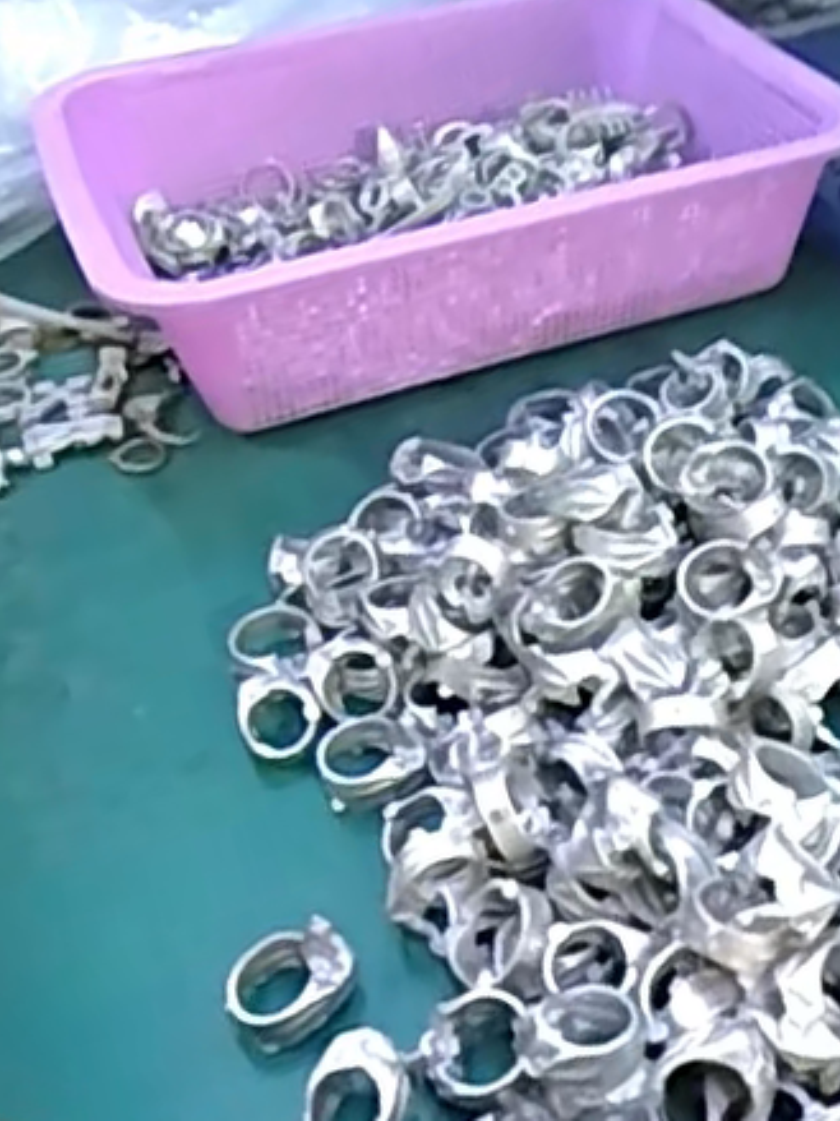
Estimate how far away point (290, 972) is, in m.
0.330
